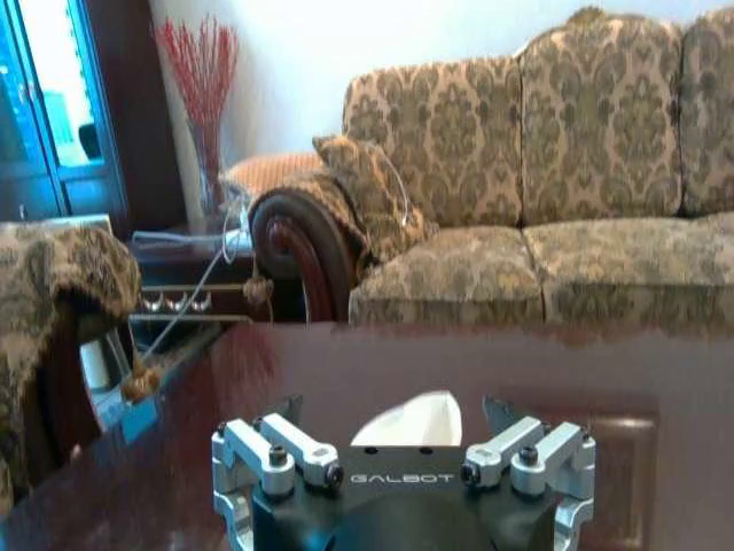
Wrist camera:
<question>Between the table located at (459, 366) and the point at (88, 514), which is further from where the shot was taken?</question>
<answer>The table located at (459, 366) is deeper.</answer>
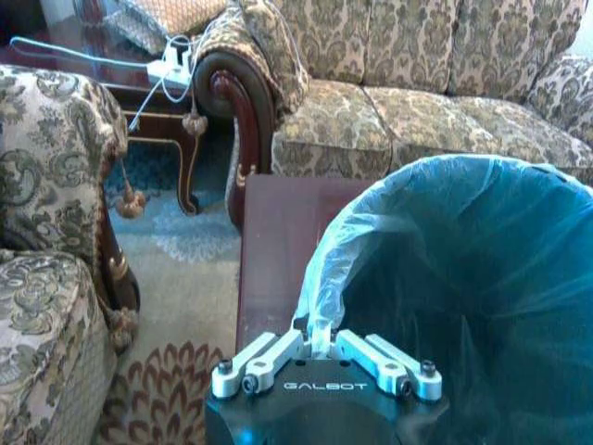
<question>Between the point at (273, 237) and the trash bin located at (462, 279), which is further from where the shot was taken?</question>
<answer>The point at (273, 237) is deeper.</answer>
